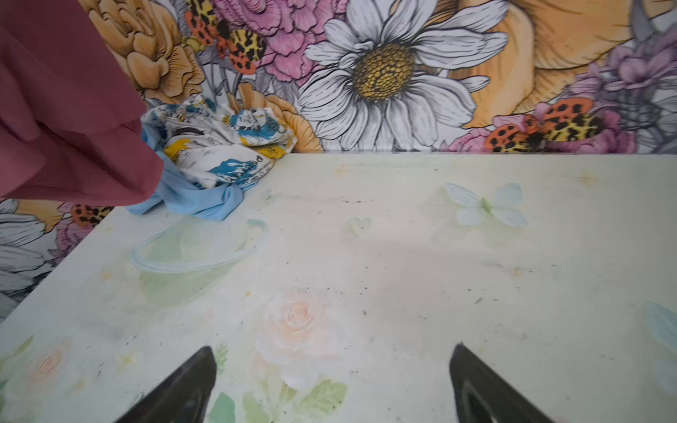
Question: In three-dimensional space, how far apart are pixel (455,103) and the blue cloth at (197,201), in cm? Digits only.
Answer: 47.5

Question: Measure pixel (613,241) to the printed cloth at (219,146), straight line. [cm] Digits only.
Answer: 59.3

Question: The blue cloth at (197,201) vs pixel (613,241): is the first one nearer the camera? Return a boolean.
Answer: False

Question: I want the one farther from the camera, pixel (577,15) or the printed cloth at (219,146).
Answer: printed cloth at (219,146)

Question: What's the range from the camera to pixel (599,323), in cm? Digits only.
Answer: 24.4

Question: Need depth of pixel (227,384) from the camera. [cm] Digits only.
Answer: 28.2

